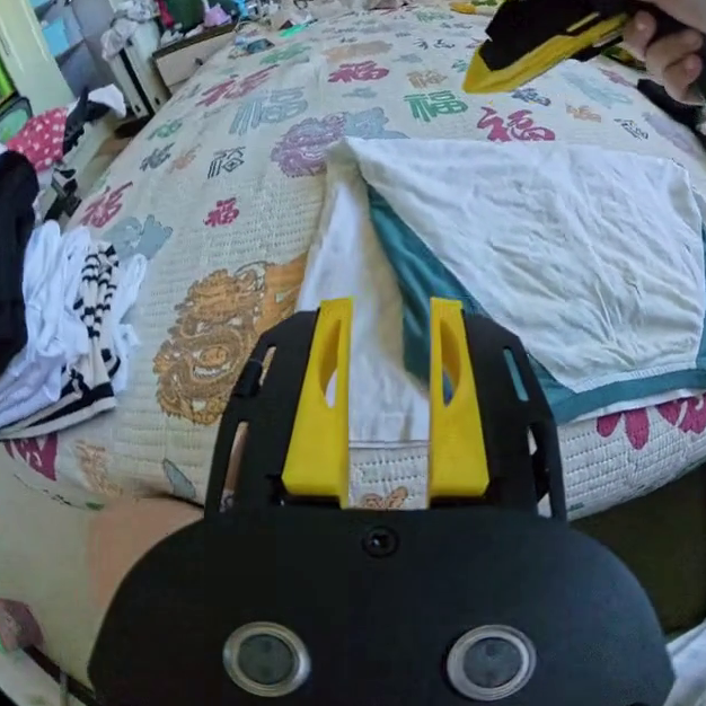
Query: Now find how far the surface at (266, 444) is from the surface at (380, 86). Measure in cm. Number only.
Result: 65.2
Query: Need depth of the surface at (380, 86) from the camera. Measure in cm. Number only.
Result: 45.9
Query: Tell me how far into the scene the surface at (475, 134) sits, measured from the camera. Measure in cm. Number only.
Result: 36.0
